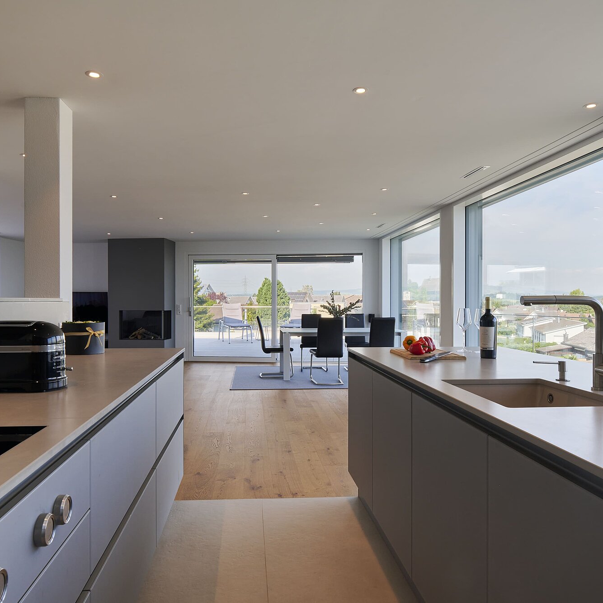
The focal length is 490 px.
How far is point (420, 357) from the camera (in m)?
2.403
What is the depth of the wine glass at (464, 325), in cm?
258.8
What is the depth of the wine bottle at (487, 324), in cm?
231.1
